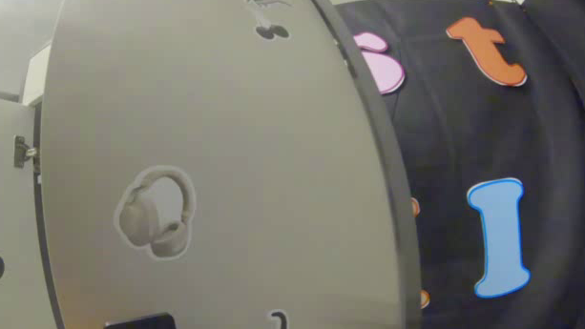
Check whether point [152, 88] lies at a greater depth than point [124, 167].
yes
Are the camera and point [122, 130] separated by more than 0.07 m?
yes
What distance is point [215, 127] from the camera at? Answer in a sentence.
Point [215, 127] sits about 0.166 m away.
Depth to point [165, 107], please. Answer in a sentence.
I'd estimate 0.152 m.
